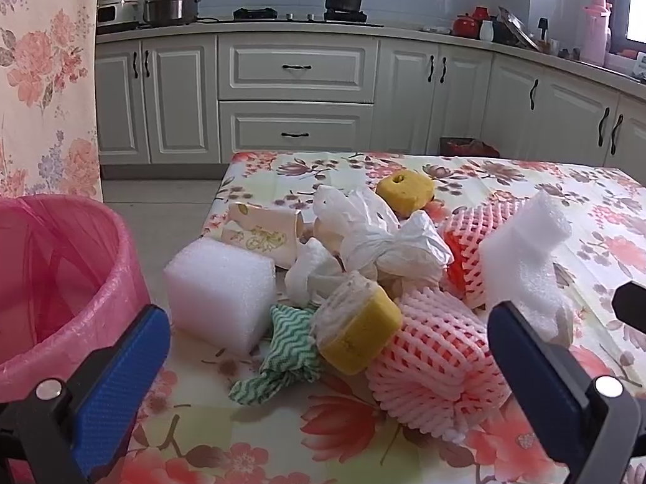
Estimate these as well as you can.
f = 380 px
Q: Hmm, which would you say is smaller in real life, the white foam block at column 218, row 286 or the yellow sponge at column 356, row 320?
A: yellow sponge
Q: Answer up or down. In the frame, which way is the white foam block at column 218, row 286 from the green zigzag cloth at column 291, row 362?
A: up
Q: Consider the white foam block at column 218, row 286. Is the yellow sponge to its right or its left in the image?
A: right
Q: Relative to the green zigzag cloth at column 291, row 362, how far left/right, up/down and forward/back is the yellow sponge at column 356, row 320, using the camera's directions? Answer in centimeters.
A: 3.8 right, 3.5 up, 2.2 back
